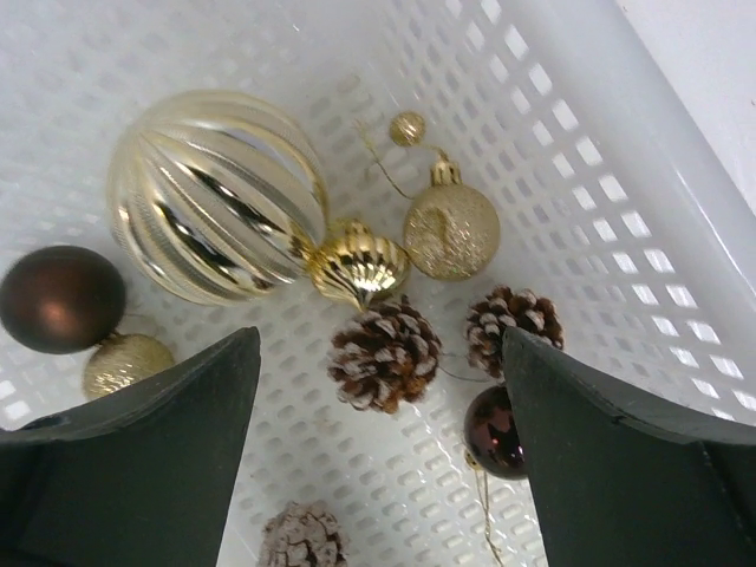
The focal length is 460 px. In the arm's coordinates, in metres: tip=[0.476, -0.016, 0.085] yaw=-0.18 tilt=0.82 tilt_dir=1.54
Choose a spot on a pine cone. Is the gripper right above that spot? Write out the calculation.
Pine cone: at (386, 351)
Spot straight below the gripper: (390, 326)
Error right in the image ~ -0.002 m
Error up in the image ~ -0.008 m
Image right, in the arm's axes = (cos(yaw), sin(yaw)) = (cos(-0.18), sin(-0.18)) = (0.984, -0.179)
Image up, in the arm's axes = (-sin(yaw), cos(yaw)) = (0.179, 0.984)
Move = error right * image right + error up * image up = -0.002 * (0.984, -0.179) + (-0.008) * (0.179, 0.984) = (-0.003, -0.008) m
Goal = tip + move = (0.476, -0.016) + (-0.003, -0.008) = (0.473, -0.024) m
Length of the move = sqrt((-0.003)**2 + (-0.008)**2) = 0.009 m
Lined up (within 0.02 m)? 0.009 < 0.02, so yes
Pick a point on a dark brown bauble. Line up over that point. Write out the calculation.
Dark brown bauble: at (64, 294)
Spot straight below the gripper: (390, 326)
Error right in the image ~ -0.131 m
Error up in the image ~ 0.011 m
Image right, in the arm's axes = (cos(yaw), sin(yaw)) = (cos(-0.18), sin(-0.18)) = (0.984, -0.179)
Image up, in the arm's axes = (-sin(yaw), cos(yaw)) = (0.179, 0.984)
Move = error right * image right + error up * image up = -0.131 * (0.984, -0.179) + 0.011 * (0.179, 0.984) = (-0.127, 0.034) m
Goal = tip + move = (0.476, -0.016) + (-0.127, 0.034) = (0.349, 0.018) m
Length of the move = sqrt((-0.127)**2 + 0.034**2) = 0.131 m
Already lined up (within 0.02 m)? 0.131 >= 0.02, so no
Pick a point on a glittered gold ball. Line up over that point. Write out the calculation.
Glittered gold ball: at (126, 359)
Spot straight below the gripper: (390, 326)
Error right in the image ~ -0.115 m
Error up in the image ~ -0.018 m
Image right, in the arm's axes = (cos(yaw), sin(yaw)) = (cos(-0.18), sin(-0.18)) = (0.984, -0.179)
Image up, in the arm's axes = (-sin(yaw), cos(yaw)) = (0.179, 0.984)
Move = error right * image right + error up * image up = -0.115 * (0.984, -0.179) + (-0.018) * (0.179, 0.984) = (-0.116, 0.003) m
Goal = tip + move = (0.476, -0.016) + (-0.116, 0.003) = (0.360, -0.013) m
Length of the move = sqrt((-0.116)**2 + 0.003**2) = 0.116 m
Already lined up (within 0.02 m)? 0.116 >= 0.02, so no
